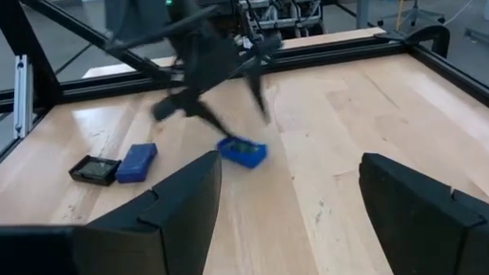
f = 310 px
Does the blue block at (x=131, y=171) lie closer than 0.15 metres to the tips of the claw?
no
